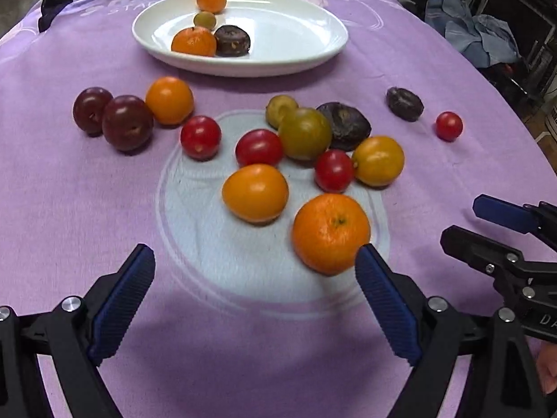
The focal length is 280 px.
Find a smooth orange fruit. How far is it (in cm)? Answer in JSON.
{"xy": [331, 226], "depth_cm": 13.4}
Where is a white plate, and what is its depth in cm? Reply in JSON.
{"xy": [294, 34], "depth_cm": 31.8}
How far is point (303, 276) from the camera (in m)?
0.149
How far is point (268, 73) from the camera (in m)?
0.230
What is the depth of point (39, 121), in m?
0.207
